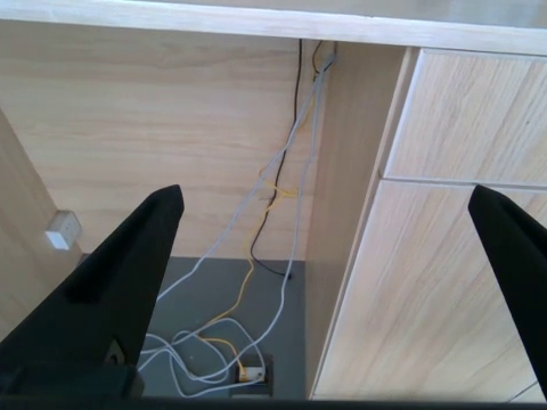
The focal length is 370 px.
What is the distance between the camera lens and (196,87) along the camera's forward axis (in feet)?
2.753

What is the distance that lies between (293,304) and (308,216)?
28.1 cm

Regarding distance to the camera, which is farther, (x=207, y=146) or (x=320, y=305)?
(x=207, y=146)

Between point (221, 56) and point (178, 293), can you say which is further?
point (178, 293)

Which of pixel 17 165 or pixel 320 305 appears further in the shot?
pixel 17 165

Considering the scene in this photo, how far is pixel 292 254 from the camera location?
1241 mm

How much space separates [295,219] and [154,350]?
54.9 cm

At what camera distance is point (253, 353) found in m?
1.061

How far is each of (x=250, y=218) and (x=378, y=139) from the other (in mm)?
806

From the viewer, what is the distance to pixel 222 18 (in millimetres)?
251

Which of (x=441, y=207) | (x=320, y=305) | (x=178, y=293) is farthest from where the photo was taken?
(x=178, y=293)

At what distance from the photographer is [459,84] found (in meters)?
0.279

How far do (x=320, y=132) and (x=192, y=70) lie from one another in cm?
31.3

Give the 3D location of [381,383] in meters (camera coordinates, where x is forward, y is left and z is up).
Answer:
(0.746, -0.223, -0.370)

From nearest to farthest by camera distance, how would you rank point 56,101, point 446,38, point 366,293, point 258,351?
point 446,38 → point 366,293 → point 56,101 → point 258,351

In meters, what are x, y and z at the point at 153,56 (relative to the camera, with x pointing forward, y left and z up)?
(0.799, 0.246, 0.307)

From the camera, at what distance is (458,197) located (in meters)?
0.373

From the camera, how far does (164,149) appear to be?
0.969m

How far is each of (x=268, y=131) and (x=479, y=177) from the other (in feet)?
1.993

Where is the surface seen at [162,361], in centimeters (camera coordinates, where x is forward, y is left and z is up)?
(105.9, 30.8, -44.1)

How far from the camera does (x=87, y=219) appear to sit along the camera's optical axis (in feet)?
3.882

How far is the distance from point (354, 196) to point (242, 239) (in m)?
0.786

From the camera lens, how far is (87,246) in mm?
1282
